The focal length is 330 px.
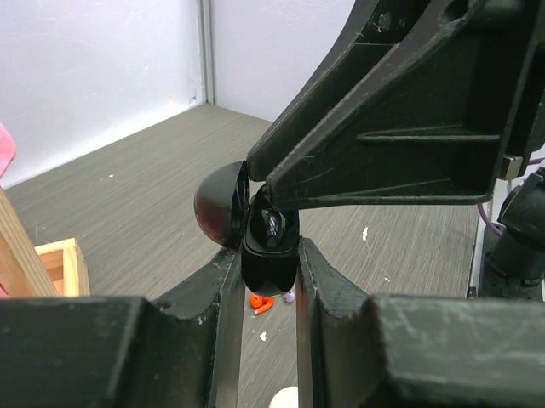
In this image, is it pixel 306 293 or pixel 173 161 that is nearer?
pixel 306 293

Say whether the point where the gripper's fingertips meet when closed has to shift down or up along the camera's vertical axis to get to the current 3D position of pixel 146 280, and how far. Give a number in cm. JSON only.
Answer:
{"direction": "down", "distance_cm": 7.8}

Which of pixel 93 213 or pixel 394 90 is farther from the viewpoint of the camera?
pixel 93 213

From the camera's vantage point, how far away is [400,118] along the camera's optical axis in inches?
4.37

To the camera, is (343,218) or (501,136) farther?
(343,218)

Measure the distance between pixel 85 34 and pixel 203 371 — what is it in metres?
0.733

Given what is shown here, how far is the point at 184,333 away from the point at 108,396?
0.051 ft

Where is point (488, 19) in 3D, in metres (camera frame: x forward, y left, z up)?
(0.098, -0.064, 0.055)

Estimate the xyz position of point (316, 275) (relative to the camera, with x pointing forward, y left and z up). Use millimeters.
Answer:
(97, -13, -20)

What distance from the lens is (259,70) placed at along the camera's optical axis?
2.754ft

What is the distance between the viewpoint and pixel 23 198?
0.538 meters

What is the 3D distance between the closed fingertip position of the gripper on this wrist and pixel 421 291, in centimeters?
35.2

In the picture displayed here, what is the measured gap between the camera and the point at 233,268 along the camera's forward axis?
0.342 feet

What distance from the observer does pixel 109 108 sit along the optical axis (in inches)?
27.76

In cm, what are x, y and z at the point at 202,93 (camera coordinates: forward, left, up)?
(94.1, 19.9, 31.8)

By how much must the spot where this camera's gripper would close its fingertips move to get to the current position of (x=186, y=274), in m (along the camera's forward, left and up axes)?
(0.283, 0.109, -0.072)

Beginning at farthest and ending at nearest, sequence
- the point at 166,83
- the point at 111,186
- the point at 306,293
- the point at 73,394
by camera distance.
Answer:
the point at 166,83 → the point at 111,186 → the point at 306,293 → the point at 73,394

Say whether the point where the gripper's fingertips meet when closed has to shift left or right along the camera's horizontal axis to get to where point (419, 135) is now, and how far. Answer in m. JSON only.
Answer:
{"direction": "right", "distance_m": 0.052}

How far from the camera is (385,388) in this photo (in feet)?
0.120

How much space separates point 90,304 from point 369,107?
9.7cm

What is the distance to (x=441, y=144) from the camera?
11.8cm

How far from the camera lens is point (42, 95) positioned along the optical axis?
58.4 centimetres

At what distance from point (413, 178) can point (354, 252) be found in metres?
0.372

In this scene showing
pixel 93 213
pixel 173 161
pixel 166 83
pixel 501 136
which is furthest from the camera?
pixel 166 83

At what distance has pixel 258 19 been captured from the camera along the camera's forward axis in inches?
30.42

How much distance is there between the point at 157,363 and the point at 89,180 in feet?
2.064

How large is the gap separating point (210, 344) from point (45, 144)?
70.2 cm
